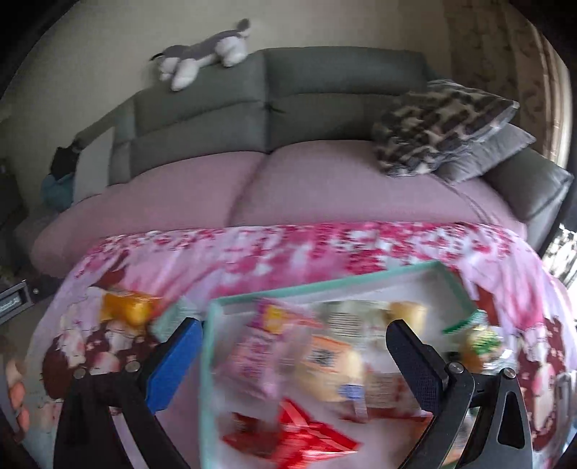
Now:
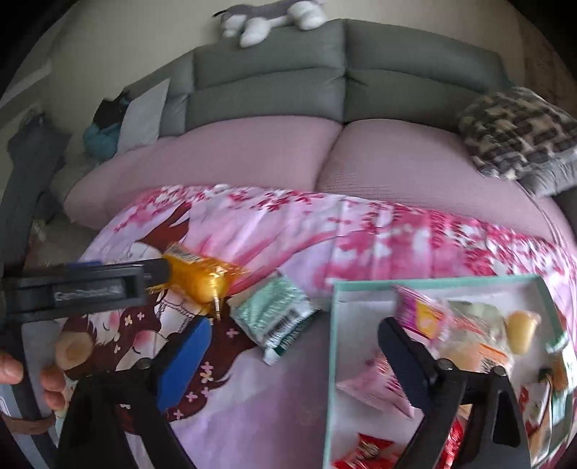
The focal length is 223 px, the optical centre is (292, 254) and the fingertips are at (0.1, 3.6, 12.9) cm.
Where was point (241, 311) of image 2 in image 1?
[154, 327]
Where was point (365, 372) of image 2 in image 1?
[225, 362]
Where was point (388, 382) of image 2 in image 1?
[241, 368]
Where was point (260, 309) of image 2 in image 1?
[167, 324]
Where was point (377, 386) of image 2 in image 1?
[233, 371]
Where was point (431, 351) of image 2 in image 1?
[273, 344]
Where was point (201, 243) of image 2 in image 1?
[134, 282]
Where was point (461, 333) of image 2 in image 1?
[300, 329]
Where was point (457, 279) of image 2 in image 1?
[329, 282]
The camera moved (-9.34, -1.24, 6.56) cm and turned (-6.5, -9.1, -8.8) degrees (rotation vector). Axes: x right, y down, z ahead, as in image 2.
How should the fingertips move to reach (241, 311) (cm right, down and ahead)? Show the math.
Same point in image 1: (154, 327)
Lens distortion: too large to triangulate
Depth ≈ 18.6 cm
Right of the camera ≈ -4.5 cm
Down from the camera ≈ 4.9 cm
Offset = (right, down, depth) - fingertips = (-4.5, 4.9, 18.6) - (0.1, 3.6, 12.9) = (-4.6, 1.3, 5.7) cm
Between the fingers? no
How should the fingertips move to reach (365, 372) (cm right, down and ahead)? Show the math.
Same point in image 1: (225, 362)
Lens distortion: too large to triangulate
Depth ≈ 13.1 cm
Right of the camera ≈ 5.0 cm
Down from the camera ≈ 8.0 cm
Offset = (right, down, depth) - fingertips = (5.0, 8.0, 13.1) - (0.1, 3.6, 12.9) = (4.9, 4.4, 0.2) cm
Between the fingers? no
